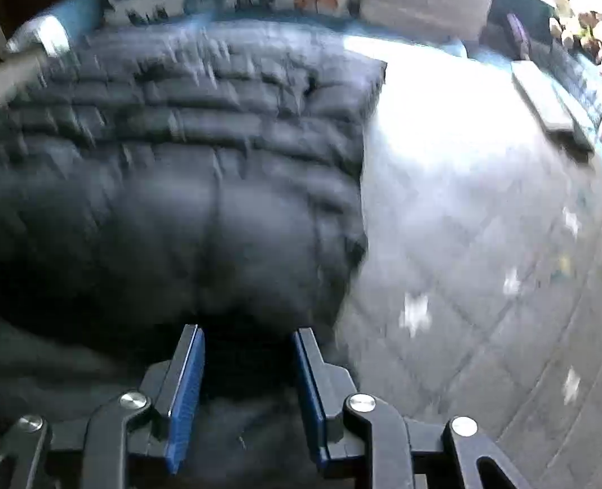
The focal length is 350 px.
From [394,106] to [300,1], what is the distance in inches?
43.56

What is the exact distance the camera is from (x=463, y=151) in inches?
10.55

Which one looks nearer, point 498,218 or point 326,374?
point 326,374

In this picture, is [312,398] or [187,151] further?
[187,151]

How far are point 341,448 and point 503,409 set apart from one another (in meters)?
0.132

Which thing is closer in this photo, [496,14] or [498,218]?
[498,218]

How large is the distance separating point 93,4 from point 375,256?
5.087 ft

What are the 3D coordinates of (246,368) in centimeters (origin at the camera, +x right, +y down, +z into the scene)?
(-2.1, 5.1, 13.5)

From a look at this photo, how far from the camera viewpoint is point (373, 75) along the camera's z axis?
279 mm

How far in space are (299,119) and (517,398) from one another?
22.1 cm

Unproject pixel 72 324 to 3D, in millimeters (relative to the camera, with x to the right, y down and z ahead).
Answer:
(-104, 38, 133)

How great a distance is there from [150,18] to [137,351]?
1455mm

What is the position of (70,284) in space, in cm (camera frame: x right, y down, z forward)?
(-10.8, 2.0, 13.8)

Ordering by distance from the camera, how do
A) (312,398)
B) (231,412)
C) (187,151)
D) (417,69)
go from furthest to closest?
(417,69) → (187,151) → (231,412) → (312,398)

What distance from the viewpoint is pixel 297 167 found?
0.193 meters

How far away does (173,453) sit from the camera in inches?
2.47

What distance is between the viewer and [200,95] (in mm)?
244

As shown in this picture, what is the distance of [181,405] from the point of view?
0.249 ft

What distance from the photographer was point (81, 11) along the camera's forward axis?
93.7 centimetres

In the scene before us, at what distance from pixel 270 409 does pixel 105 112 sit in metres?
0.251

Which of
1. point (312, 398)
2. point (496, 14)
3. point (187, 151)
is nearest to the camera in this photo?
point (312, 398)

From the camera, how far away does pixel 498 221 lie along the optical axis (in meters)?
0.224

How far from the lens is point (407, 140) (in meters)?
0.271
